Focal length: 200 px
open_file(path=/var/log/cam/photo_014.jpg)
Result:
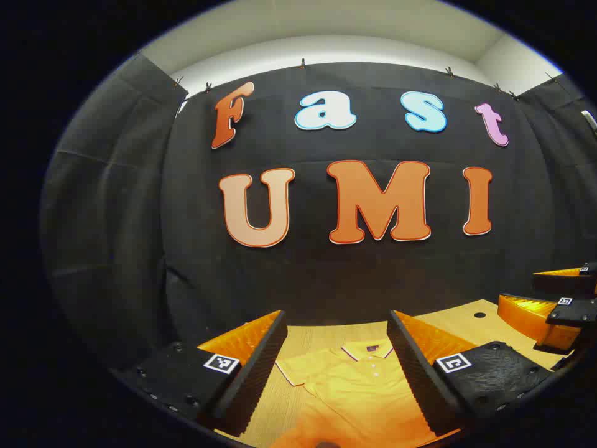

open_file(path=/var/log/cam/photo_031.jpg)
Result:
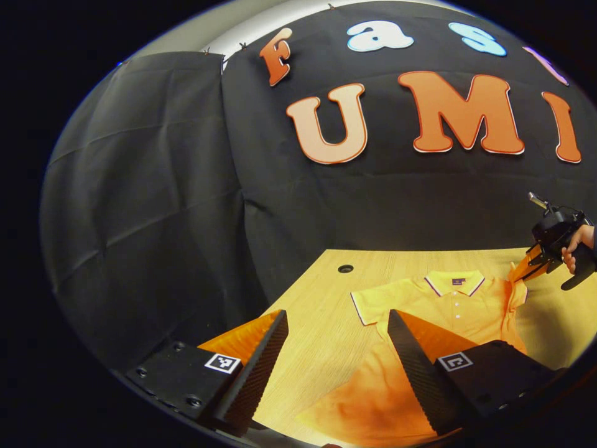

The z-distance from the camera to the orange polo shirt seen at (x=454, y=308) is twelve inches.
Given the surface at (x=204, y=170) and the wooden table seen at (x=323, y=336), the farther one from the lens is the surface at (x=204, y=170).
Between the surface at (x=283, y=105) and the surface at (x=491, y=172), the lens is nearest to the surface at (x=491, y=172).
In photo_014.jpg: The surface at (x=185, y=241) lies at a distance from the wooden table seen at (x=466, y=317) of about forty-eight inches.
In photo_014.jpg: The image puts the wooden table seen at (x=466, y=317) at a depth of nineteen inches.
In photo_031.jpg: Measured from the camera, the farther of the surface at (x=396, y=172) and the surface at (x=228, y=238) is the surface at (x=228, y=238).
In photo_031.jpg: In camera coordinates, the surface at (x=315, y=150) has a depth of twenty-eight inches.
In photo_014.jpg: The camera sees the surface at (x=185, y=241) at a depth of thirty-one inches.
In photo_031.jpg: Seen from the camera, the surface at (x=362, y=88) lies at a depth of twenty inches.
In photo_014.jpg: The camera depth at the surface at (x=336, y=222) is twenty-eight inches.
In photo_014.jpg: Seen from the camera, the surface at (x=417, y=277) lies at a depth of twenty-six inches.
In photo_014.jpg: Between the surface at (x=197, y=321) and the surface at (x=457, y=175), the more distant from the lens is the surface at (x=197, y=321).
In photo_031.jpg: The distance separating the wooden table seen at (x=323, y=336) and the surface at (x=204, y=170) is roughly thirty-three inches.
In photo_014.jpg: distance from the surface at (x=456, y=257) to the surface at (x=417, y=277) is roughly seven inches
